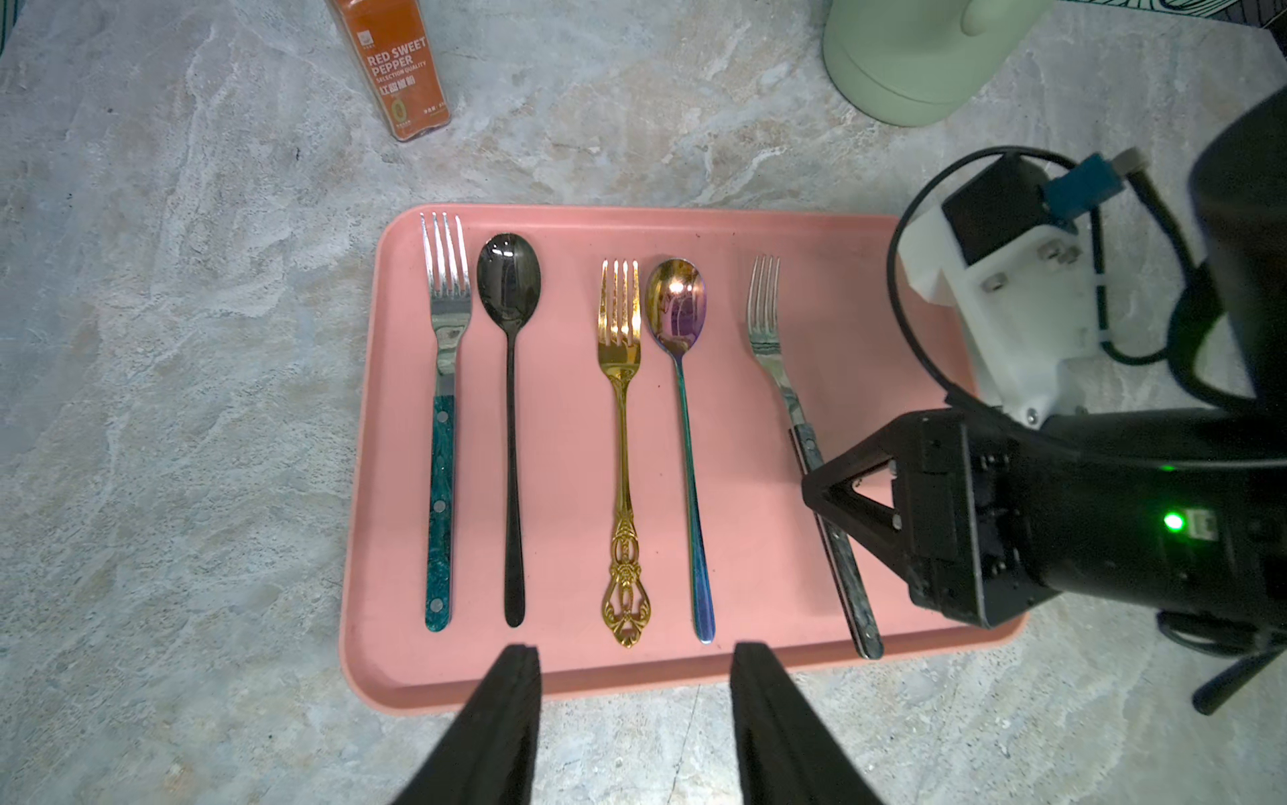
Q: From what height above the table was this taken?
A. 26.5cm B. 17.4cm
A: A
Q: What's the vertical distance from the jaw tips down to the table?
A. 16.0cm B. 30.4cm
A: A
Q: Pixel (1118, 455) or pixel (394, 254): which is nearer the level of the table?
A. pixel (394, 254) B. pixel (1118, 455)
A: A
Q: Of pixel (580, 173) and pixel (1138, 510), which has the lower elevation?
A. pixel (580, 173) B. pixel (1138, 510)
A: A
